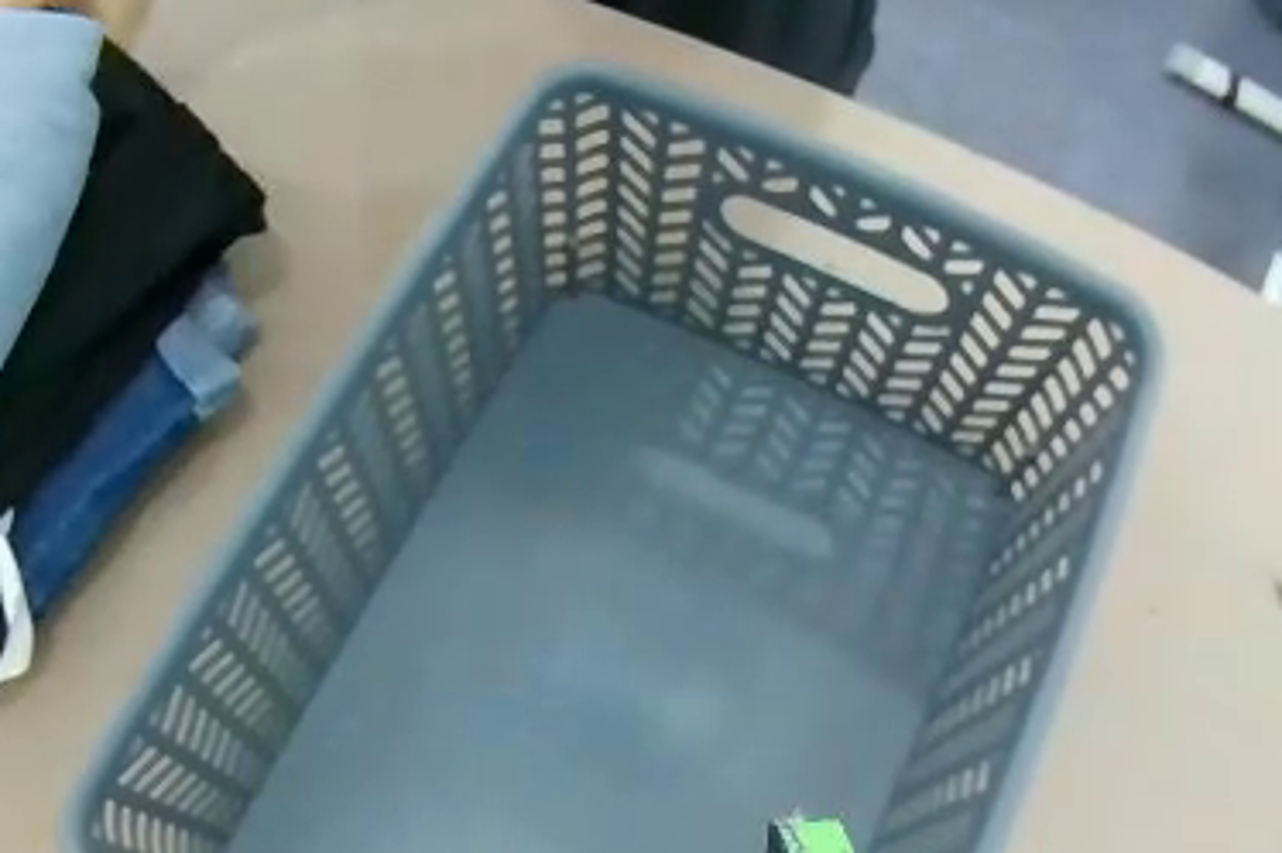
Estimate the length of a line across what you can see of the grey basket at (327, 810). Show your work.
Real size ≈ 22.1 cm
Edge pixels: (300, 437), (1007, 829)
Apparent size = sqrt((1007 - 300)^2 + (829 - 437)^2) = 808 px
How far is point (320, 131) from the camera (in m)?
0.543
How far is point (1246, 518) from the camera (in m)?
0.454
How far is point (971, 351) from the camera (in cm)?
40.9
